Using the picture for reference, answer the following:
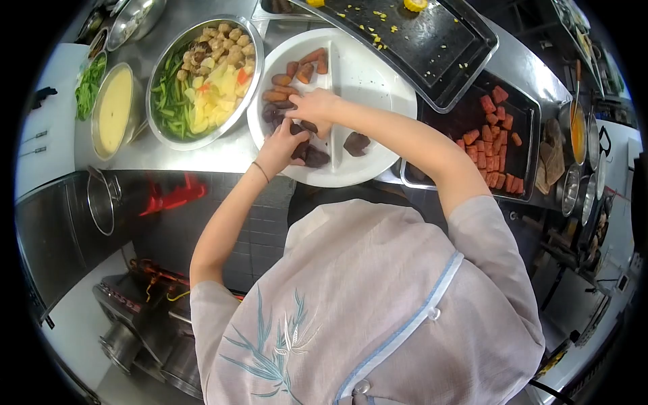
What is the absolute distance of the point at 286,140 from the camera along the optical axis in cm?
37.7

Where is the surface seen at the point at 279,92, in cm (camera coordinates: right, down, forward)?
(-11.8, -24.6, 40.7)

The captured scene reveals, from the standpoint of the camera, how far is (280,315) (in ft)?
0.623

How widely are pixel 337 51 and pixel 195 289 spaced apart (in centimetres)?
57.8

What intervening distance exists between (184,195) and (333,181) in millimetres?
1264

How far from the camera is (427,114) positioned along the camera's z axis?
1.551ft

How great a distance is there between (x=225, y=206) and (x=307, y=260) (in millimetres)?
179

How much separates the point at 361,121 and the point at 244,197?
0.773 feet

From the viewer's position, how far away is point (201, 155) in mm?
482

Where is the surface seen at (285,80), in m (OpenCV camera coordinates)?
(-0.107, -0.281, 0.410)

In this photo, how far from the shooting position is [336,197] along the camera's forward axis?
0.434 m

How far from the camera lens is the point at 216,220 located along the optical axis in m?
0.314

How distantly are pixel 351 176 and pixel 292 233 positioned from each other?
19.3 cm

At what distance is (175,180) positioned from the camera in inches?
43.94

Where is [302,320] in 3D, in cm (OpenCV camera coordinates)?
(-2.9, 11.4, 17.7)

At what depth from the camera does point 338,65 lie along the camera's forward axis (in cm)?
42.9

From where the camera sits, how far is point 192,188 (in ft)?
4.021
